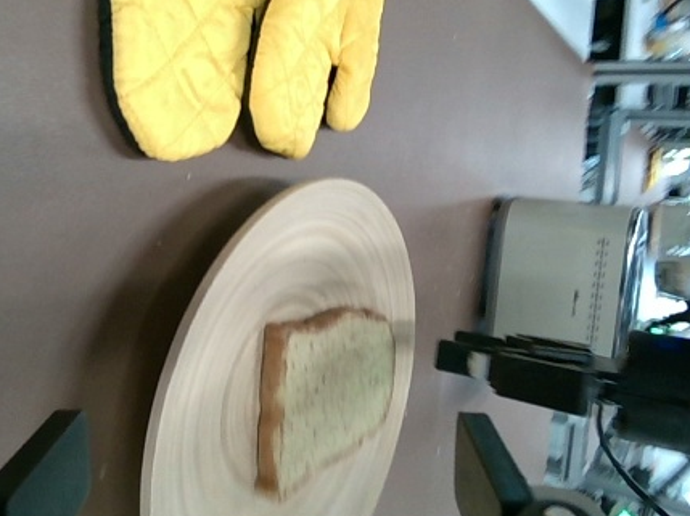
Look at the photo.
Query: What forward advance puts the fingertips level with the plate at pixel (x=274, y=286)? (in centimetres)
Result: 21.9
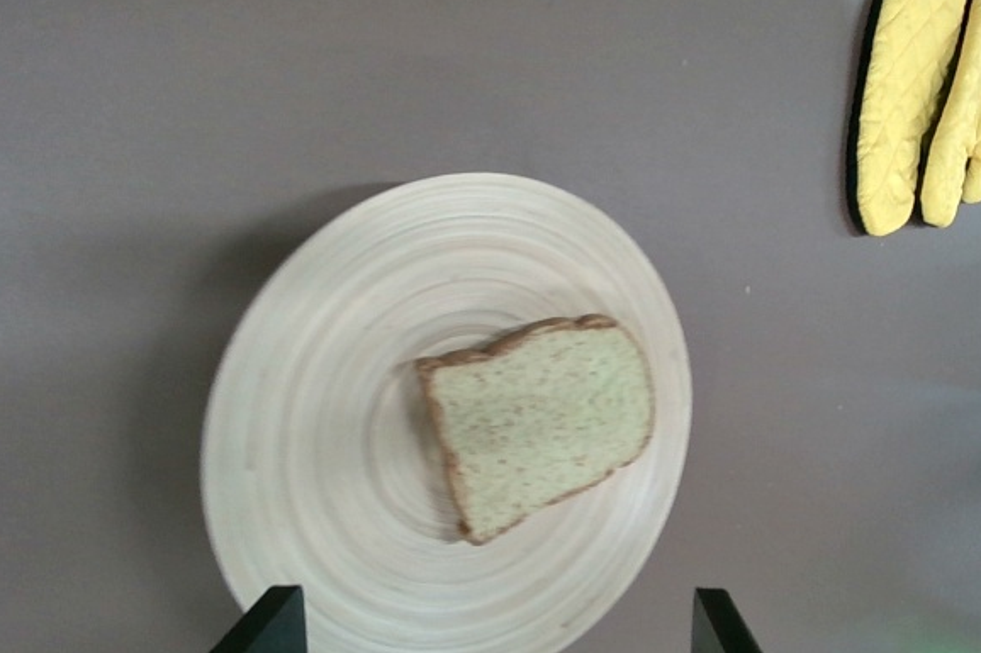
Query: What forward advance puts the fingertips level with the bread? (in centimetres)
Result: 23.6
